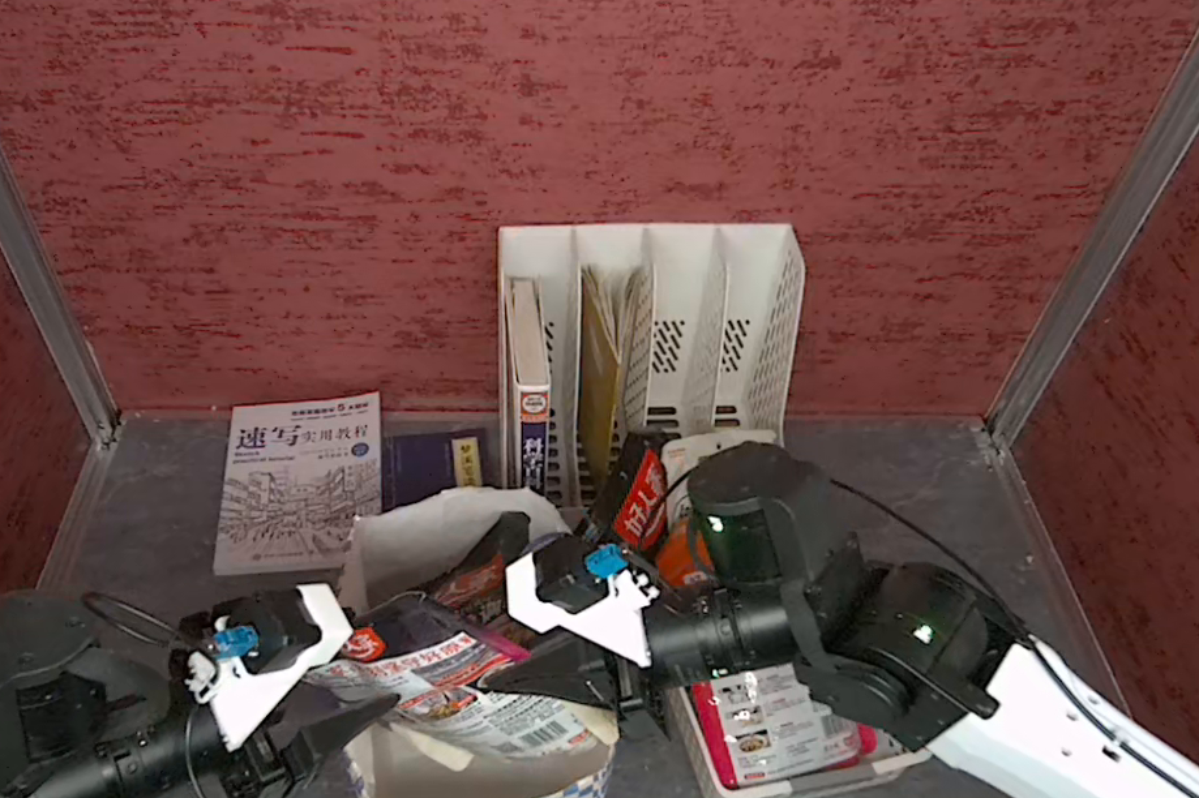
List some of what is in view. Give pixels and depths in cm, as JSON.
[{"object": "brown folders in organizer", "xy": [613, 340], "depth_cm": 98.6}]
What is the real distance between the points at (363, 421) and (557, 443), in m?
0.251
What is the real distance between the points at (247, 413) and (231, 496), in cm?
13.7
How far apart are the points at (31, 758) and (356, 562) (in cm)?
42.3
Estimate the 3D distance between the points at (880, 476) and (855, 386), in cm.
12.9
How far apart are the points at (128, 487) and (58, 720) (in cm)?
81.9
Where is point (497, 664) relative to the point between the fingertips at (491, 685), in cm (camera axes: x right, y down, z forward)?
0.4, -1.6, -1.6
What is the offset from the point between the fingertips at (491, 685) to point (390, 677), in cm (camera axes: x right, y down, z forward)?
-5.9, -0.9, -2.3
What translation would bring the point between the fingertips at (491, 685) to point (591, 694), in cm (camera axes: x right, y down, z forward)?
6.0, -0.1, -3.2
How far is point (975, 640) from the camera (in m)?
0.459
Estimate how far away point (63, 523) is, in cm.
118.8
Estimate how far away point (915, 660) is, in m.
0.448
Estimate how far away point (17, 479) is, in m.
1.073
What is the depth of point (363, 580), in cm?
81.1
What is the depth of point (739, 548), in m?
0.486
